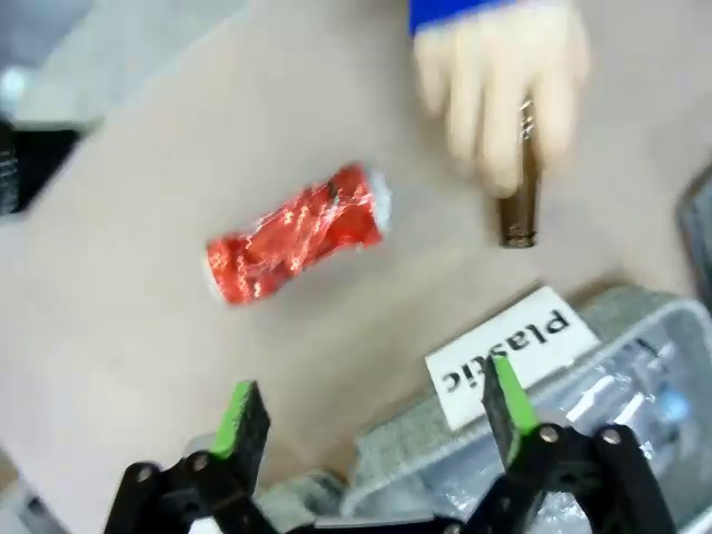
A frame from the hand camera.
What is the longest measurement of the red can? Approximately 5.1 inches.
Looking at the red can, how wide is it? Approximately 1.7 inches.
